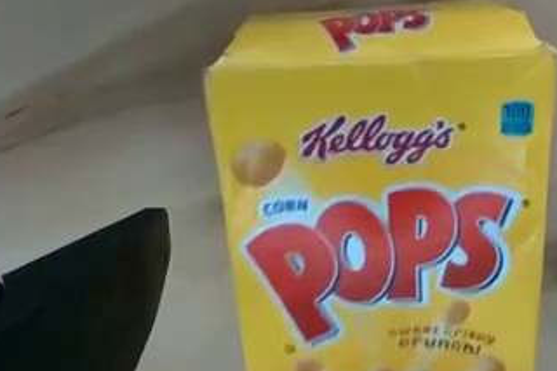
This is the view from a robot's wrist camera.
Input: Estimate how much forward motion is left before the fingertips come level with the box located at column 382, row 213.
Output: 1.7 cm
